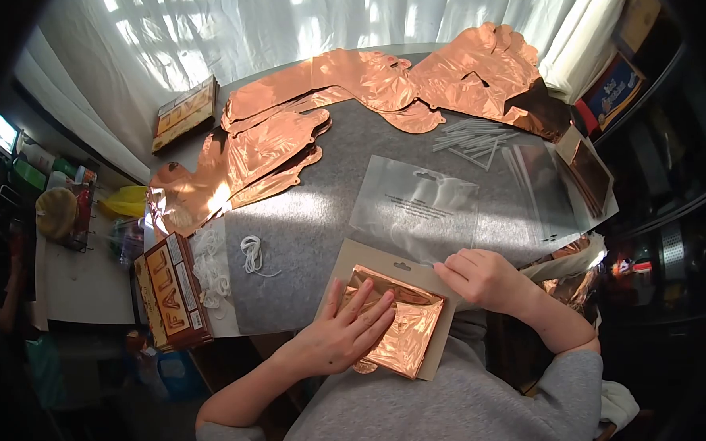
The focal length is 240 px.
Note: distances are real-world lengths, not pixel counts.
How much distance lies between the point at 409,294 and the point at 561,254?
654 millimetres

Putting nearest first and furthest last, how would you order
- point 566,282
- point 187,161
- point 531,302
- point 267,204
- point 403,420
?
1. point 403,420
2. point 531,302
3. point 267,204
4. point 187,161
5. point 566,282

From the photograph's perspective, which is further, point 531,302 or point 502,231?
point 502,231

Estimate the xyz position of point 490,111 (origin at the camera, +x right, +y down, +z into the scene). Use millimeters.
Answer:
(296, -236, 428)

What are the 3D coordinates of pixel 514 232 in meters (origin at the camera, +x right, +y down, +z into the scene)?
(0.285, 0.022, 0.364)

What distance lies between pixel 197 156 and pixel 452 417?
0.641m

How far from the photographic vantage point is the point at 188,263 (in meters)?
0.377

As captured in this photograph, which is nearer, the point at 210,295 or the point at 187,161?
the point at 210,295

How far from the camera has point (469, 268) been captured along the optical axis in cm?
28.2

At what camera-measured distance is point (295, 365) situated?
11.01 inches

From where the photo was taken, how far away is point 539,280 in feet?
1.874

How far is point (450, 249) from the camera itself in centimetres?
36.4

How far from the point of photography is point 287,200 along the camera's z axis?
401mm

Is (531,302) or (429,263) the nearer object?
(531,302)

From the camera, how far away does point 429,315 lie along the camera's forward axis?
31.2cm

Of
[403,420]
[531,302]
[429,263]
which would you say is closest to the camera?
[403,420]

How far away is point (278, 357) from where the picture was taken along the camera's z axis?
0.951 feet

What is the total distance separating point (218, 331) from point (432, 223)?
41.1cm

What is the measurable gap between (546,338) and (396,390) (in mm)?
250

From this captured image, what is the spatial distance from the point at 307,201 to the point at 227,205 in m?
0.155

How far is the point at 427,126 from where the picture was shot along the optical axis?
0.428 m

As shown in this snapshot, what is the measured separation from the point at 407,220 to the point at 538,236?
10.38 inches

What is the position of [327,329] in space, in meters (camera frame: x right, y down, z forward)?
(-0.036, 0.151, 0.313)
